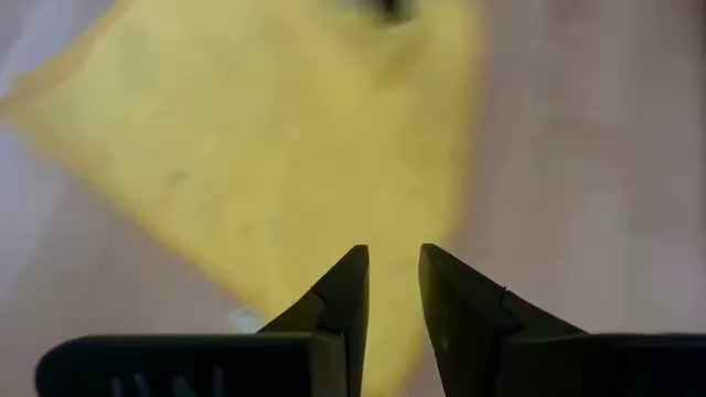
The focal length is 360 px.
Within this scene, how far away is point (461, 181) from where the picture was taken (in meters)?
0.205

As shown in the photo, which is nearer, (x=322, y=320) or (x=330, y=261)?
(x=322, y=320)

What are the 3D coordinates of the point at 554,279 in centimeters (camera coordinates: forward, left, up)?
(18.5, -10.4, -4.1)

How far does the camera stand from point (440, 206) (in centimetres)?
20.2

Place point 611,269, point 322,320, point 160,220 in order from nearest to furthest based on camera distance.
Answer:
point 322,320 < point 611,269 < point 160,220

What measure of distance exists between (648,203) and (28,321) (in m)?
0.355

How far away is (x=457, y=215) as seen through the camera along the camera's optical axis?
0.199m

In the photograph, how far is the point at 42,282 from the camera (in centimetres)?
21.1

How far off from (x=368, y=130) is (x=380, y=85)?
0.033m

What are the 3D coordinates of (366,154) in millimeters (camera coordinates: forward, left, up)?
(215, -7, 28)

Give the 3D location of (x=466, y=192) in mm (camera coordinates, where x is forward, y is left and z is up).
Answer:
(203, -63, 5)

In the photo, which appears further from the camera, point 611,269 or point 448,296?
point 611,269

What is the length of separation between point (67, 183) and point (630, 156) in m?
0.344

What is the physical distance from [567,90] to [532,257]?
10.6 cm

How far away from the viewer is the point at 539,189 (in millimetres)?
200

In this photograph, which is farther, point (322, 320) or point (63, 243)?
point (63, 243)

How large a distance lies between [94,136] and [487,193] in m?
0.255

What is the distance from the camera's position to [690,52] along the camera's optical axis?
0.215 m

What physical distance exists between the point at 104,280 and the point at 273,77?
6.36 inches

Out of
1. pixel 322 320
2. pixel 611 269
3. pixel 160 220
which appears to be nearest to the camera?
pixel 322 320

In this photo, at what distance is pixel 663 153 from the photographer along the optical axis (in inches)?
7.84

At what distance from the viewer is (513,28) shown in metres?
0.232

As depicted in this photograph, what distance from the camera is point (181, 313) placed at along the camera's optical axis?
19.8cm
